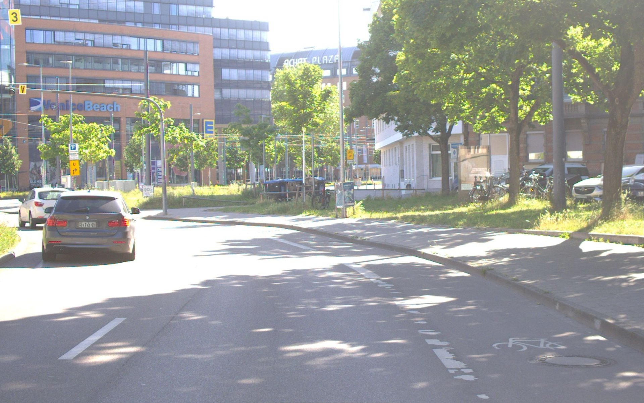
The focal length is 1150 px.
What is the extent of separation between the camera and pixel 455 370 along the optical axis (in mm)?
9159

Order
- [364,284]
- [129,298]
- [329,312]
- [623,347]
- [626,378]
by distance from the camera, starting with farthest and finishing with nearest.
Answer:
[364,284], [129,298], [329,312], [623,347], [626,378]

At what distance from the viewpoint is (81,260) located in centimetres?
2224

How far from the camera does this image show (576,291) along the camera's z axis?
47.8 ft

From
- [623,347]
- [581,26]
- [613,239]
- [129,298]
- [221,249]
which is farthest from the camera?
[221,249]

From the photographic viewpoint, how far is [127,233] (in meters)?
21.8

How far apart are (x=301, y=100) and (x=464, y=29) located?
27.0m

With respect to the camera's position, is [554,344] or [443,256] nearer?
[554,344]

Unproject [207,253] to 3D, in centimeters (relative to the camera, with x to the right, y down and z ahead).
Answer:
(-240, 119, 2462)

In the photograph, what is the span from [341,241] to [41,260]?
9263mm

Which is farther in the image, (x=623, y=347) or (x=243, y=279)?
(x=243, y=279)

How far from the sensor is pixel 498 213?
34.0 metres

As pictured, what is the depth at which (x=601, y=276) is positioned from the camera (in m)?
16.0

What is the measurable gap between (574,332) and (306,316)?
9.79ft

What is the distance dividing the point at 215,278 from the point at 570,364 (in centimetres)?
924

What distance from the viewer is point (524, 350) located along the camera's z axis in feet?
33.9

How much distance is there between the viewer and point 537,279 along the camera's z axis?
16.5 metres

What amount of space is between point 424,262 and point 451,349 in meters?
11.1

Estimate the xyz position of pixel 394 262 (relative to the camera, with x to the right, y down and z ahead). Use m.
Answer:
(1.40, 1.21, 21.66)

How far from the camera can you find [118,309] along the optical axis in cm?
1347

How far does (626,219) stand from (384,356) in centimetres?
1613

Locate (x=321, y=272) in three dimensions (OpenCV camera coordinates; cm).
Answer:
(4, 126, 1938)

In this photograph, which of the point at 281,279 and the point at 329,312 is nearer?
the point at 329,312
